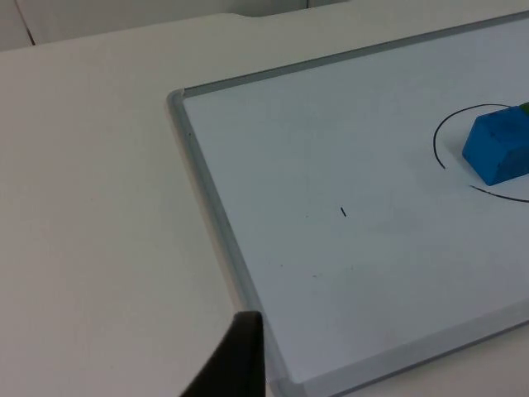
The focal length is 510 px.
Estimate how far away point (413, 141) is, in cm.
54.7
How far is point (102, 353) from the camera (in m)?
0.396
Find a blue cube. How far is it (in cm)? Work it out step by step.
Pixel: (497, 146)
Edge pixels: (495, 112), (495, 183)
Span in the image = 183 - 112 = 71 px
Actual span ≈ 6.9 cm
Depth = focal length · actual span / span in the image = 510 · 6.9 / 71 = 49.6 cm
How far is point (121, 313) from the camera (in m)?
0.419
